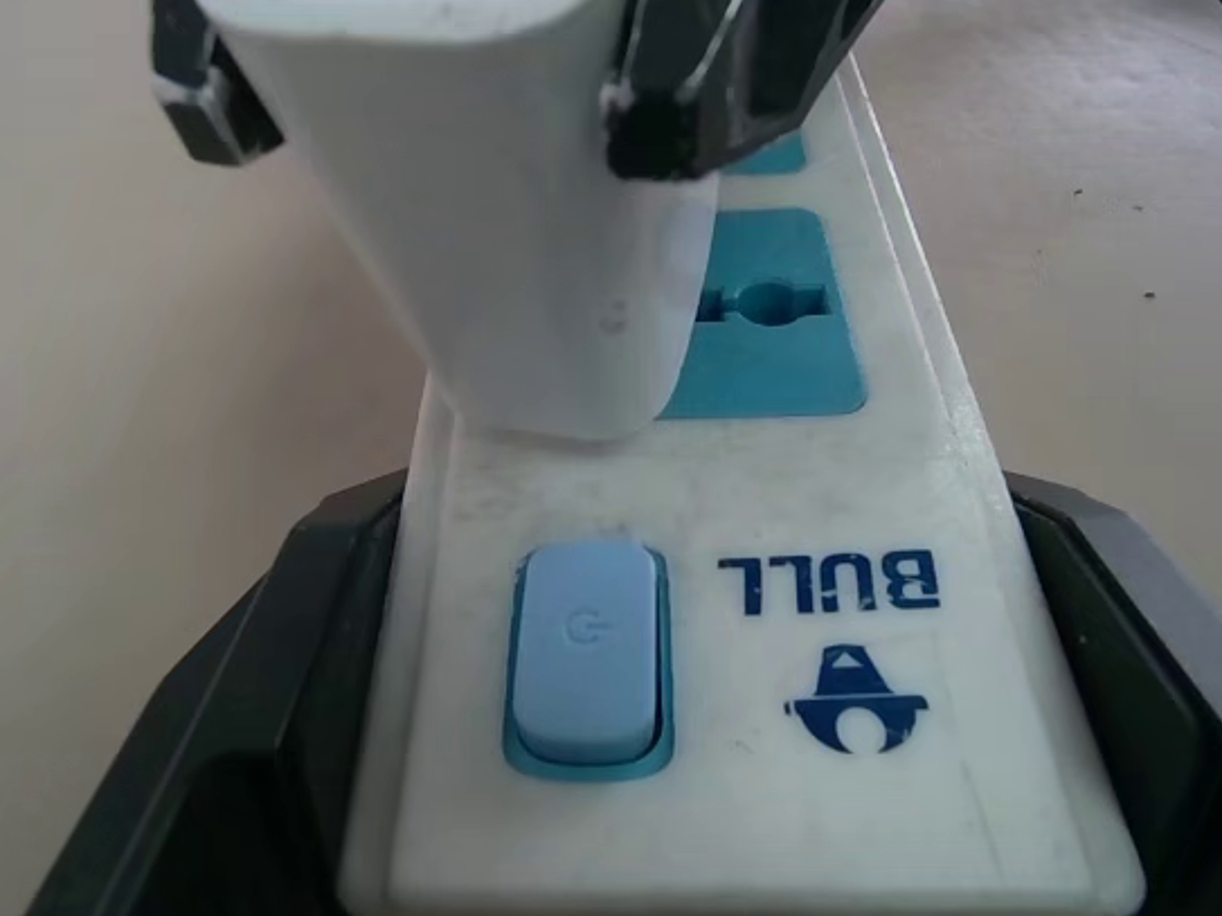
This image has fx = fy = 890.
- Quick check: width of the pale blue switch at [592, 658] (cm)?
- About 1.2 centimeters.
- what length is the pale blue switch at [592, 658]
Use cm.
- About 1.9 centimeters.
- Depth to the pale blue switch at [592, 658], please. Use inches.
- About 2.8 inches.
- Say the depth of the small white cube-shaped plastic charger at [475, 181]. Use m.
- About 0.055 meters.
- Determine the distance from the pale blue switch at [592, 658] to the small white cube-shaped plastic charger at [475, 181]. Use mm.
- About 39 millimeters.
